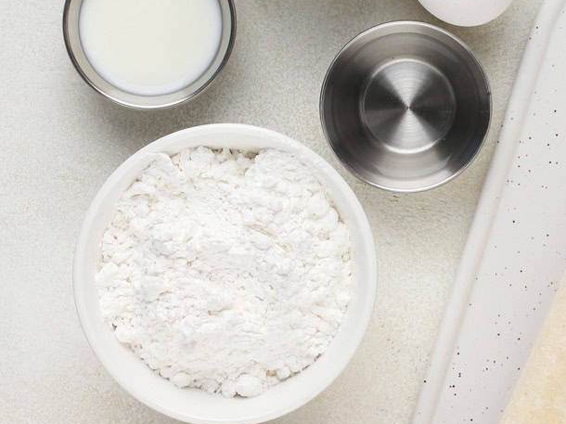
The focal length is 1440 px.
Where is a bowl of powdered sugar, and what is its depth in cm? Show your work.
Pixel: (225, 276)
Opposite edges: (127, 389), (318, 155)
Span in pixels = √((318 − 127)² + (389 − 155)²) = 302 px
True span ≈ 10.9 cm
Depth = focal length × true span / span in pixels = 1440 × 10.9 / 302 = 52.0 cm
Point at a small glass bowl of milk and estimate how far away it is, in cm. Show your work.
Pixel: (149, 23)
Opposite edges: (64, 33), (235, 13)
Span in pixels = √((235 − 64)² + (33 − 13)²) = 172 px
True span ≈ 6.5 cm
Depth = focal length × true span / span in pixels = 1440 × 6.5 / 172 = 54.4 cm
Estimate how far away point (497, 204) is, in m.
0.557
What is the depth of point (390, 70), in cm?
55.9
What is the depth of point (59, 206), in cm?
56.9
